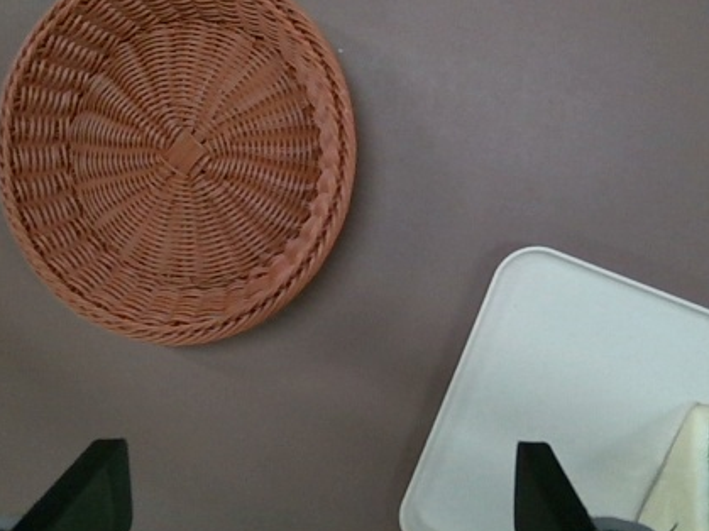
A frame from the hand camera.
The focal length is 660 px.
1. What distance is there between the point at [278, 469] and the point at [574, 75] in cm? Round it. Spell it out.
forty centimetres
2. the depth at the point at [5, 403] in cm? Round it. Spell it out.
sixty centimetres
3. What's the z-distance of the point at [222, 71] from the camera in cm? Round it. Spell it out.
fifty-two centimetres
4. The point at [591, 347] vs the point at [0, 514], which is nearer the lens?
the point at [591, 347]
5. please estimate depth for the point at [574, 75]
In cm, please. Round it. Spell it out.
forty-nine centimetres
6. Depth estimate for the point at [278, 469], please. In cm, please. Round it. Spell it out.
fifty-six centimetres
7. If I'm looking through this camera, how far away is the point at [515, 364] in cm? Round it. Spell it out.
fifty-one centimetres
